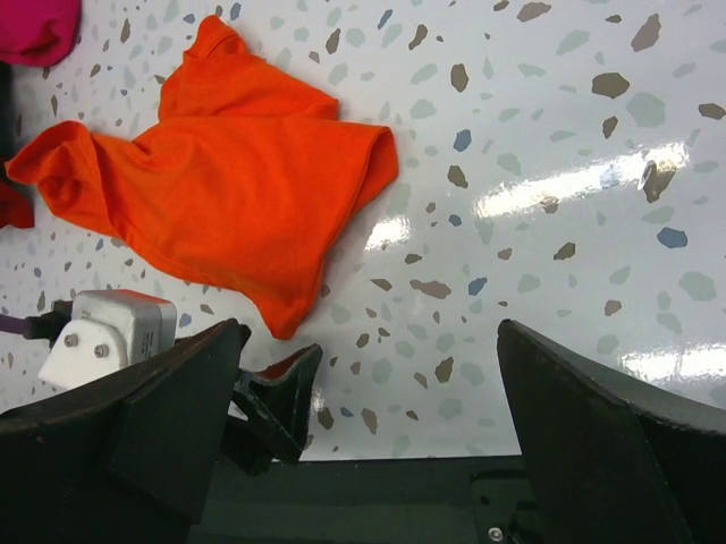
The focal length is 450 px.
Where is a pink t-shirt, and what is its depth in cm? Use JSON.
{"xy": [36, 27], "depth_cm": 48.2}
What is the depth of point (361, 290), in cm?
35.1
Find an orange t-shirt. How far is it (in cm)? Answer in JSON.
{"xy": [235, 193], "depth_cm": 34.9}
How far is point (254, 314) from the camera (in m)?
0.395
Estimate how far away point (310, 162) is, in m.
0.330
